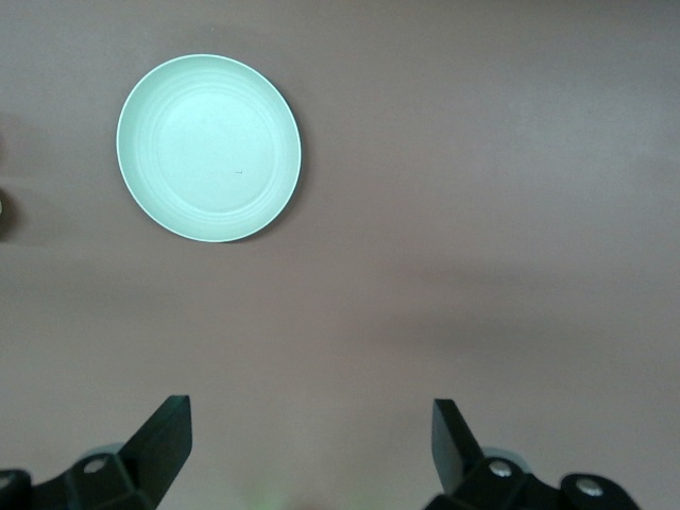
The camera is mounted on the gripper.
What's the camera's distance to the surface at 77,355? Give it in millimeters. 587 mm.
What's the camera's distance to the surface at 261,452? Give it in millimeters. 627 mm.
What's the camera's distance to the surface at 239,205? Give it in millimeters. 543 mm.
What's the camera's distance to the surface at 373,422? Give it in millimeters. 619 mm.
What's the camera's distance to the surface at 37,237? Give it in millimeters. 550 mm.
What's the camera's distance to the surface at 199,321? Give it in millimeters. 580 mm.
